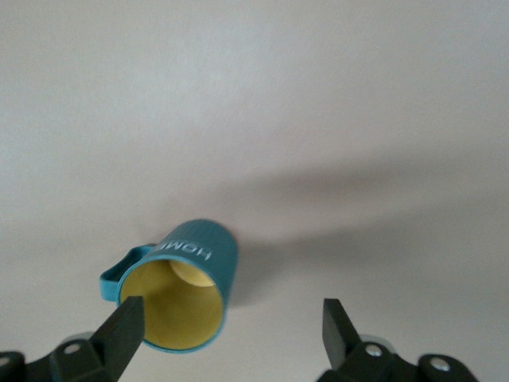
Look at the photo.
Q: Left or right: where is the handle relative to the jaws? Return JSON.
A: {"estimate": "left"}
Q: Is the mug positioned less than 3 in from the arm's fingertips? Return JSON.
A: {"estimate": false}
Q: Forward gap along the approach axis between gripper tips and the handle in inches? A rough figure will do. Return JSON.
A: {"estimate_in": 4}
